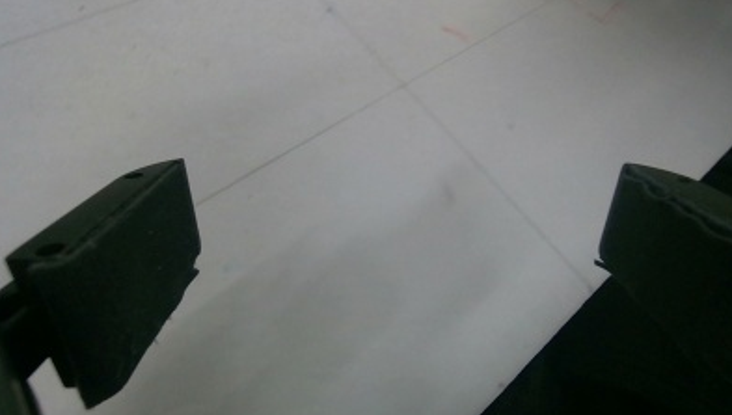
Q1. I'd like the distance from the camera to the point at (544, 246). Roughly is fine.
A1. Around 6 inches

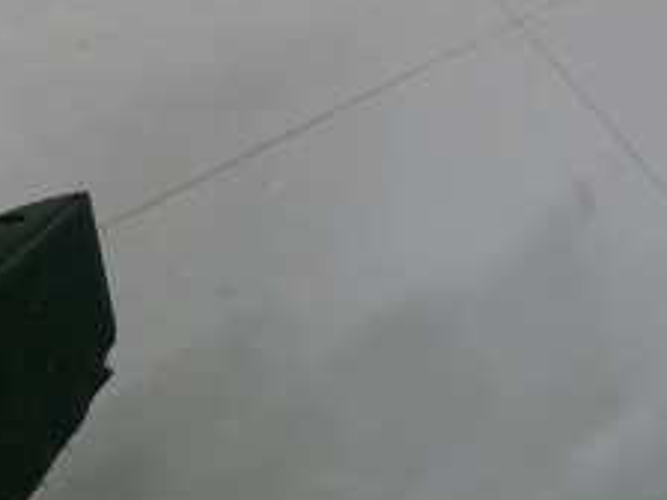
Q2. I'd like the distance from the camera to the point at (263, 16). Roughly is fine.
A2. Around 6 inches

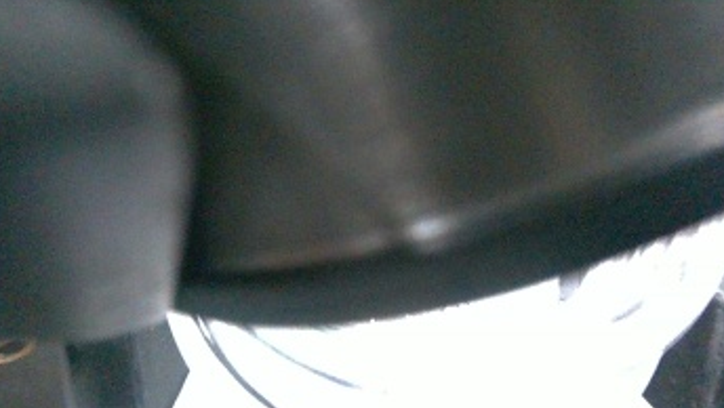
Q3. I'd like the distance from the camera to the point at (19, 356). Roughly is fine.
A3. Around 2 inches

